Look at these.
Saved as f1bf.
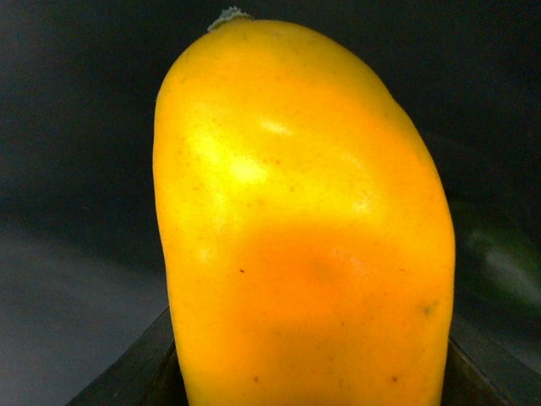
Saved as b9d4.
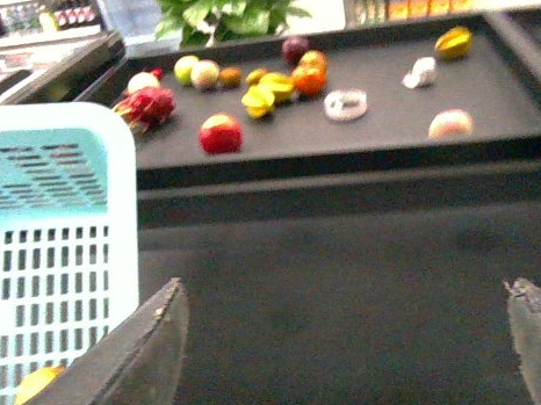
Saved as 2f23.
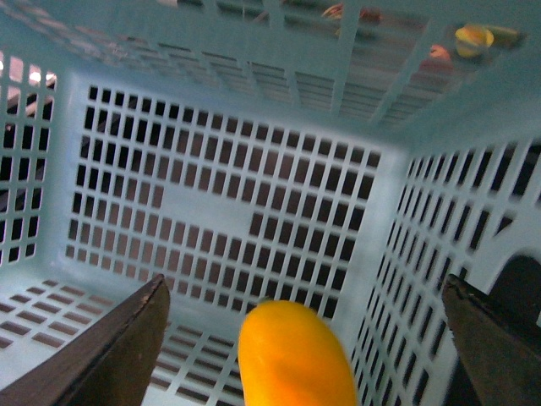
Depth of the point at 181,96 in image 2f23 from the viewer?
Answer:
29.7 centimeters
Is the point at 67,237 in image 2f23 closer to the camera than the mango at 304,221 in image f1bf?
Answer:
No
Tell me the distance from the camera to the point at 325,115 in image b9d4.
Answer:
110.3 centimeters
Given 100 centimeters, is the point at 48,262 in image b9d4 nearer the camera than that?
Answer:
Yes
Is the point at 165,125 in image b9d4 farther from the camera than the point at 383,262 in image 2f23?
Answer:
Yes
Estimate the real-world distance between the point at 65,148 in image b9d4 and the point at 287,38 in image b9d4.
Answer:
120.0 centimeters
